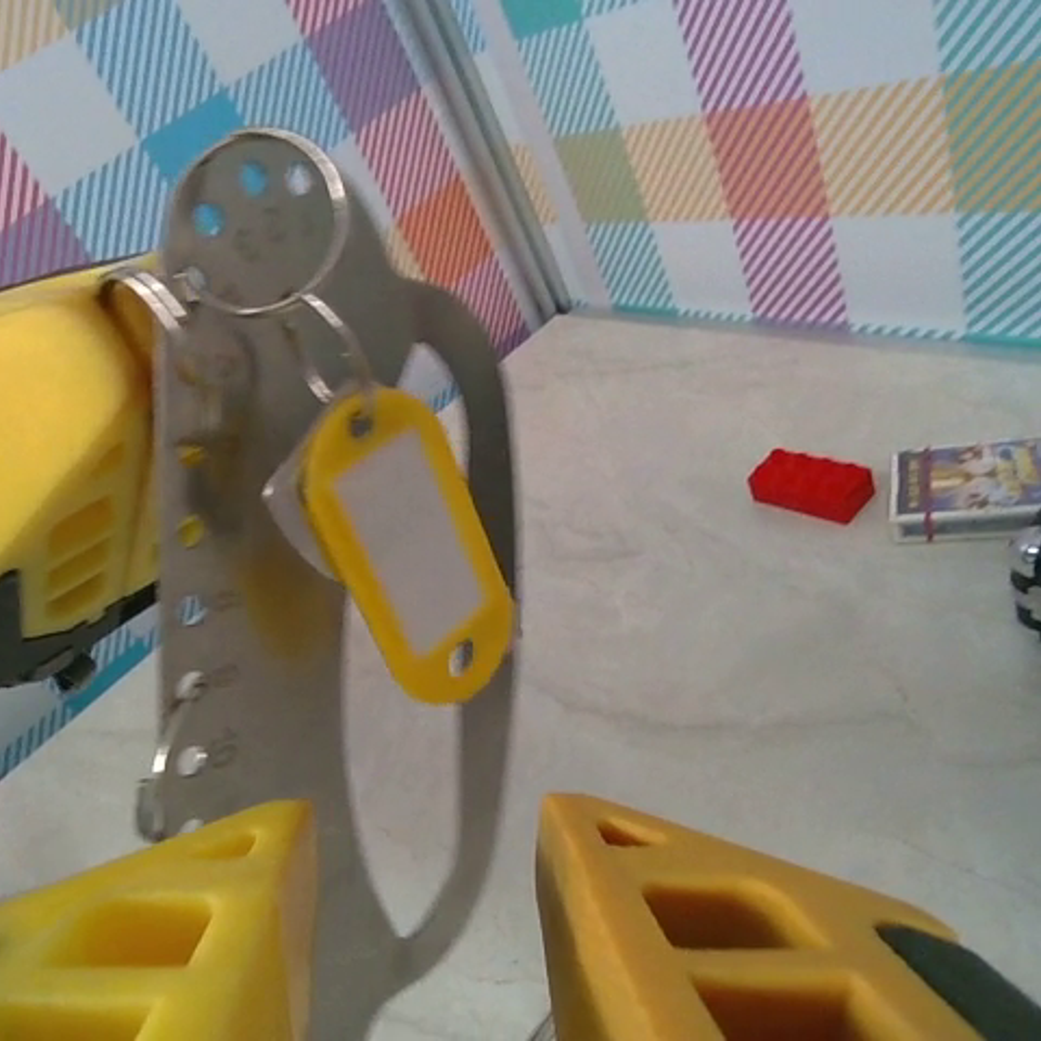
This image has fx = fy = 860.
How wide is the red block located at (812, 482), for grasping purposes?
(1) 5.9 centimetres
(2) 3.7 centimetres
2

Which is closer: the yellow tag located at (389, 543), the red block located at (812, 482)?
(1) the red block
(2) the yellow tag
2

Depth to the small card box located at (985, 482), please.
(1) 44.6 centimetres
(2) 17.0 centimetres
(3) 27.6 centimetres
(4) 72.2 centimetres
1

